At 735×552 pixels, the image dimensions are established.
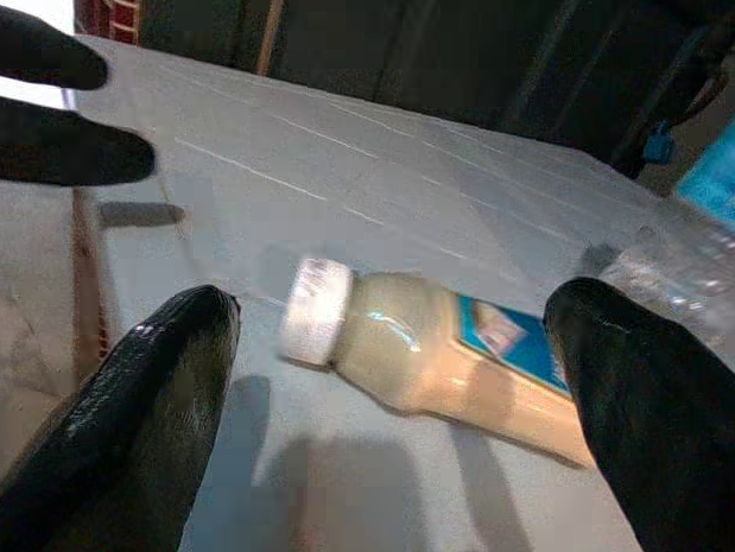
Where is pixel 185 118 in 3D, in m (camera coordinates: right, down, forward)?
(-0.131, -0.113, 0.341)

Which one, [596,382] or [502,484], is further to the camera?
[502,484]

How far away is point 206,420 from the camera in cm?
8.2

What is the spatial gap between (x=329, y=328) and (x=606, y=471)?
0.100 meters

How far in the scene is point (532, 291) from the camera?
0.313 meters

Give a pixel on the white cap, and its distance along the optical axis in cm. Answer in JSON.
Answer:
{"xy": [312, 310], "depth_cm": 16.2}

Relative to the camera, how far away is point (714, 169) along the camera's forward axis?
20.8 cm

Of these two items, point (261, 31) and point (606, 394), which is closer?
point (606, 394)

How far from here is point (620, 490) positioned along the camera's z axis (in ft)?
0.259

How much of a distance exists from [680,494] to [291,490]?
0.362ft

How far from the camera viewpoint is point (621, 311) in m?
0.083

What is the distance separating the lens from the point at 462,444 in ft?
0.600

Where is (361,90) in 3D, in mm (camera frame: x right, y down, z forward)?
(-7, -210, 542)

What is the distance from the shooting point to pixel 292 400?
17.4 centimetres

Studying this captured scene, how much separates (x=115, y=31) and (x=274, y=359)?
45.5cm

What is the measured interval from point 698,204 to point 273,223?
208 mm

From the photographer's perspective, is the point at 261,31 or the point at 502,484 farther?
the point at 261,31

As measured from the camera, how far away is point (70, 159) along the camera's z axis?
0.519ft
